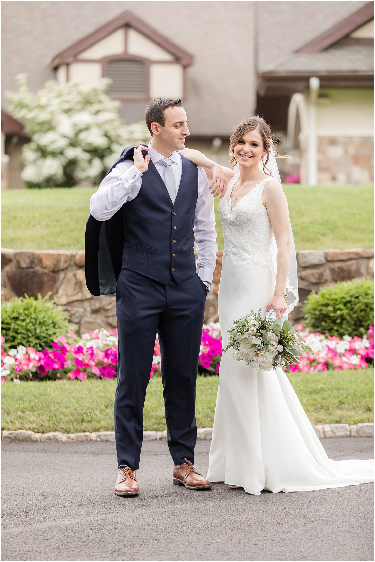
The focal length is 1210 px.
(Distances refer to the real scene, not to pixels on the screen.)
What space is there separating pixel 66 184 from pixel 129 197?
2411 centimetres

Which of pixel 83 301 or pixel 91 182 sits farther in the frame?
pixel 91 182

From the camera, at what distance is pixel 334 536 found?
683 centimetres

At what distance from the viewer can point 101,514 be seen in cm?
752

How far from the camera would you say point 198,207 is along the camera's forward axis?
8.85m

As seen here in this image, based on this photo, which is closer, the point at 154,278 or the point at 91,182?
the point at 154,278

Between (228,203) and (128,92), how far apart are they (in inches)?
1178

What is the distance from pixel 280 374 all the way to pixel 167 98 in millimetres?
2123

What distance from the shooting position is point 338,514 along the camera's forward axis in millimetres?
7457

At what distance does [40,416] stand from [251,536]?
16.5ft

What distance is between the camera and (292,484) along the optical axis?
8328 millimetres

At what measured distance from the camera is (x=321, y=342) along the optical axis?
50.1 feet

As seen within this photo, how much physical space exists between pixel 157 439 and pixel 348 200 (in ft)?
35.8

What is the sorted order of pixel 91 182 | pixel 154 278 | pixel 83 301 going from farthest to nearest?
pixel 91 182 > pixel 83 301 > pixel 154 278

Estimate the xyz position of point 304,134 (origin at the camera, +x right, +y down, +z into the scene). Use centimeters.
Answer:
(290, -364, 2997)

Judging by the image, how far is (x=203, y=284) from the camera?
876cm

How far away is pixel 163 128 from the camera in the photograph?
8172mm

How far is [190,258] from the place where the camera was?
8.40 metres

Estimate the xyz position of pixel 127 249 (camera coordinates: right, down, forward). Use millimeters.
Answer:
(-408, -215, 8211)

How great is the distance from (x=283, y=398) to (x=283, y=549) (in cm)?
208

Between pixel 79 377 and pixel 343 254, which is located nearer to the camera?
pixel 79 377

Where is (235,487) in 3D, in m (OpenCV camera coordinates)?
(0.34, 1.44, 8.42)

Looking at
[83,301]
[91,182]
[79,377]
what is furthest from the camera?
[91,182]
